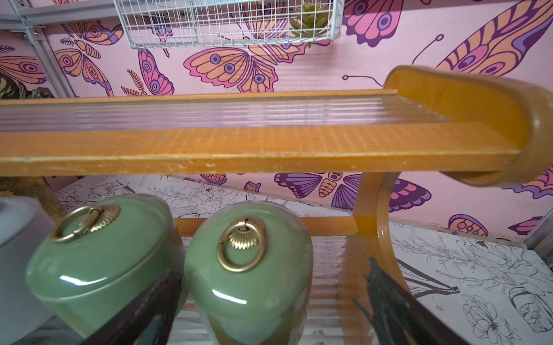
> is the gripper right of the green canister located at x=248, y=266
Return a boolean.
true
